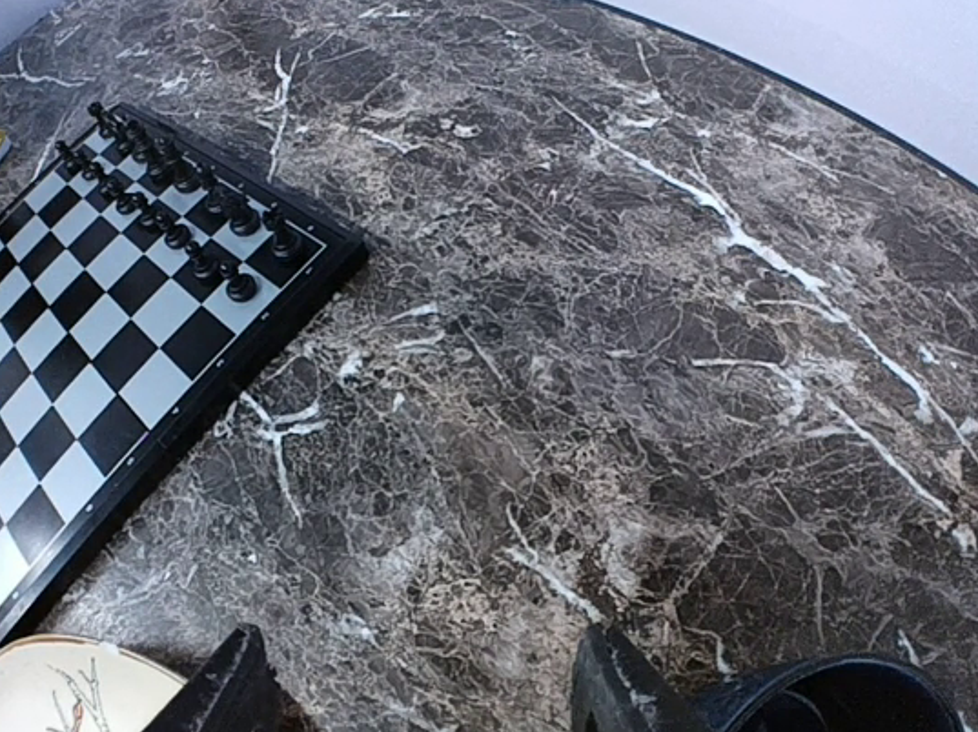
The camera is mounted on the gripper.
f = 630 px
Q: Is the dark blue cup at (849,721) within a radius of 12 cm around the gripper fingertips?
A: No
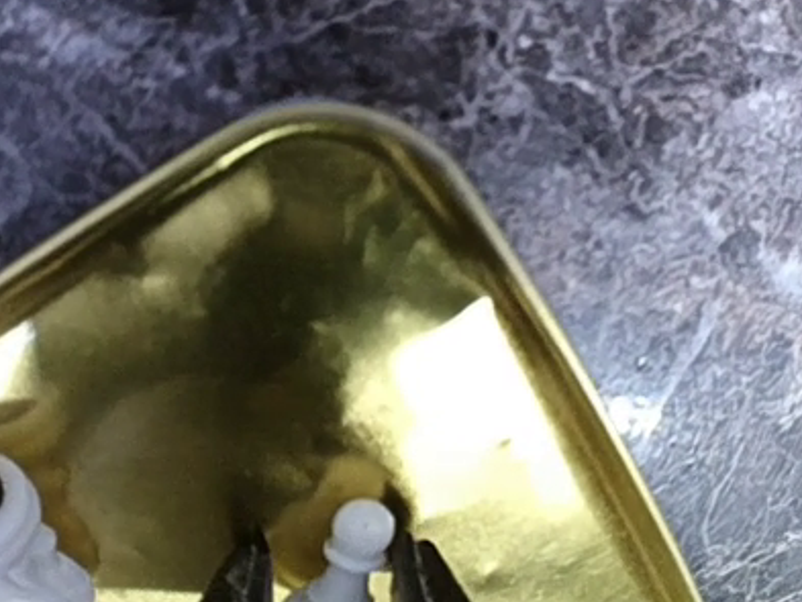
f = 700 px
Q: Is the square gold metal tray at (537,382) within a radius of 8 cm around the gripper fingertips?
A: Yes
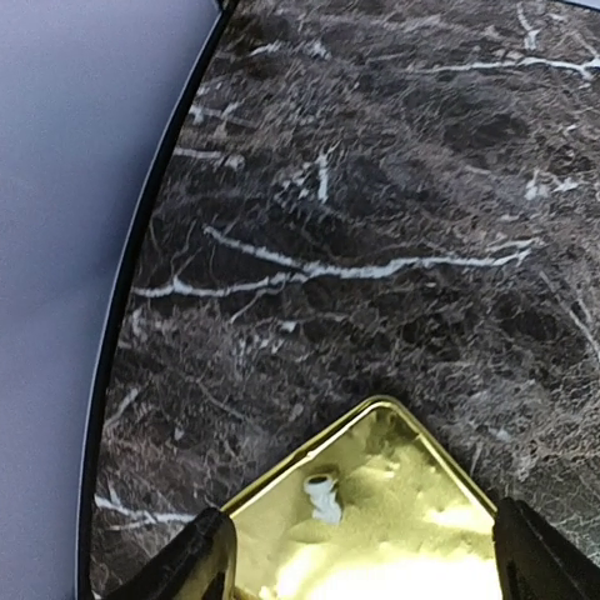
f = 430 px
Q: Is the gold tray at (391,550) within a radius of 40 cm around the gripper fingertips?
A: Yes
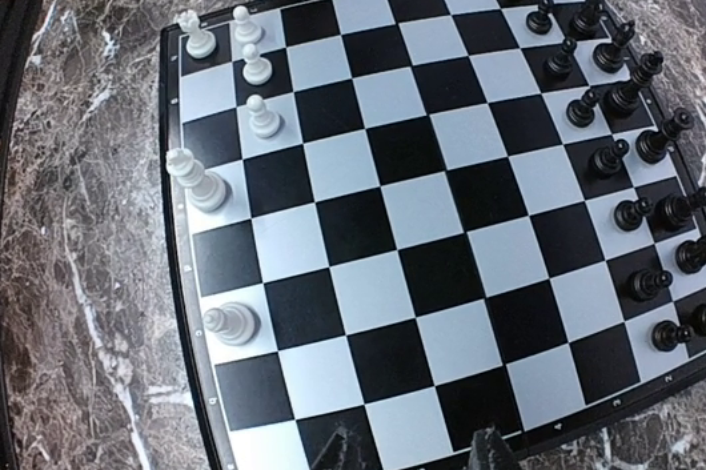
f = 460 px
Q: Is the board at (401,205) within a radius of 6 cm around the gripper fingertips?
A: No
